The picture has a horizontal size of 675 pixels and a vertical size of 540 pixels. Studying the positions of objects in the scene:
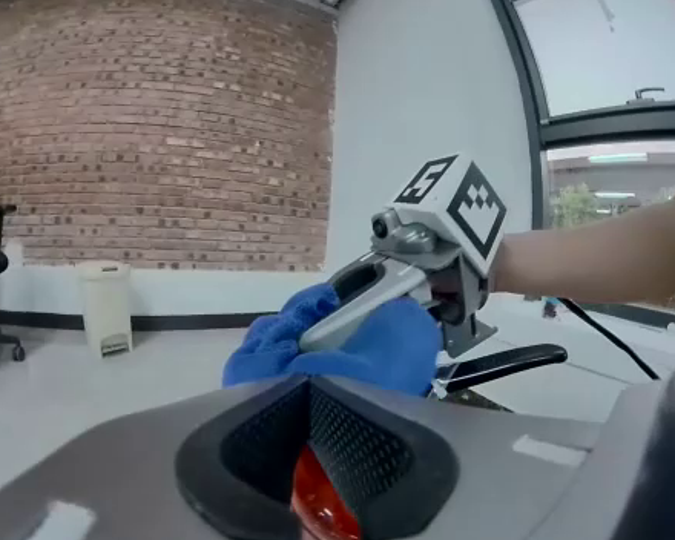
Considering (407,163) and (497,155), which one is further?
(407,163)

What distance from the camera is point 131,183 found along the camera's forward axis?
0.916 meters

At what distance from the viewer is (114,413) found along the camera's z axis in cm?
44.4

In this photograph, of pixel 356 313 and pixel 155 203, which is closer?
pixel 356 313

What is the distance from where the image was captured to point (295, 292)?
1.489 m

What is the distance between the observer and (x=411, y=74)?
0.951 metres

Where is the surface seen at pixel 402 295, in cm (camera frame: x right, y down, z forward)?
(4.5, 1.7, 15.7)

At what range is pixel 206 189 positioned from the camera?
114.5 cm

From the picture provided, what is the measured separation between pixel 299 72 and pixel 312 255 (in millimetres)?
1313

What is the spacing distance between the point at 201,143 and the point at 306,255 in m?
0.953

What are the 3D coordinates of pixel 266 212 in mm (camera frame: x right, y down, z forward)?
(-434, -356, 1349)

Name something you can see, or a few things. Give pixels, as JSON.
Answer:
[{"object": "cloth", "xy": [388, 344]}]

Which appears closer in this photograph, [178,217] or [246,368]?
[246,368]

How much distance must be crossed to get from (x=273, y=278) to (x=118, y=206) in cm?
100.6

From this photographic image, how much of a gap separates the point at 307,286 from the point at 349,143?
0.981 meters

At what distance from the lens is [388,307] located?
14.6cm

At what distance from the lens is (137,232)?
3.200 feet

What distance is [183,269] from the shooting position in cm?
113.7
